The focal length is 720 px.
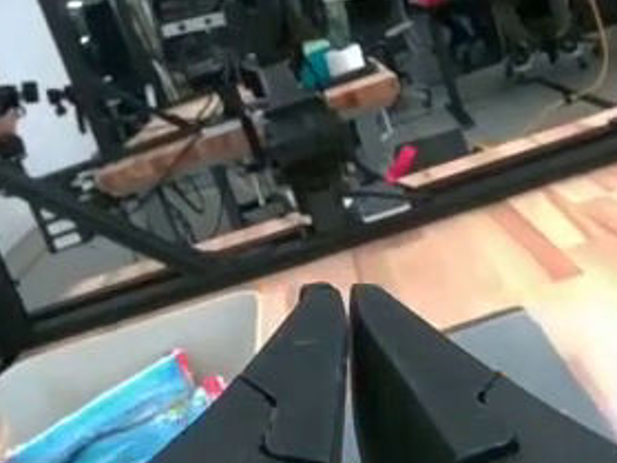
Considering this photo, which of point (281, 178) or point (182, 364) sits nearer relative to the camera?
point (182, 364)

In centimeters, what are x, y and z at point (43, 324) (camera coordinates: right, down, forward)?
(-29.4, 10.2, 79.5)

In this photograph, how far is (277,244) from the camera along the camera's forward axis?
77.4 centimetres

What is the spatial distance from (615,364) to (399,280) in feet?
0.765

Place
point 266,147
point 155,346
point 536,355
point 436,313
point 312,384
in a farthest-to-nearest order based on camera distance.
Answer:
point 266,147
point 436,313
point 155,346
point 536,355
point 312,384

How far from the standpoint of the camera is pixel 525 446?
6.3 cm

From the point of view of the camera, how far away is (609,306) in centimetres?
49.4

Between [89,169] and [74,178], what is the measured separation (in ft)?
0.155

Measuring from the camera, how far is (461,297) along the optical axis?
0.573m

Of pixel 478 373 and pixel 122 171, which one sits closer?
pixel 478 373

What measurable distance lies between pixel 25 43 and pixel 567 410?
2960mm

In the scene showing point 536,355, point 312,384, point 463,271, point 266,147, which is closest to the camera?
point 312,384

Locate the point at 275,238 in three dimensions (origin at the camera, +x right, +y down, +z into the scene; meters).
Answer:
(-0.037, 0.006, 0.791)

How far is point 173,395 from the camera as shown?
47.5 cm

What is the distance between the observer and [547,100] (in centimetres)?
433.6

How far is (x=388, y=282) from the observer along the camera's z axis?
2.108 ft

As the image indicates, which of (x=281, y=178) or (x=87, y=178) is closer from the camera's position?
(x=281, y=178)

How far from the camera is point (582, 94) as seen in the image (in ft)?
13.690

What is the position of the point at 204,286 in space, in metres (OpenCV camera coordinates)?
(-0.110, 0.057, 0.760)

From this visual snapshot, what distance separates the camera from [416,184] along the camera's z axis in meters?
0.834

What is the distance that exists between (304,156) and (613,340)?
352 millimetres

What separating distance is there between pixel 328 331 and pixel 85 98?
7.584ft
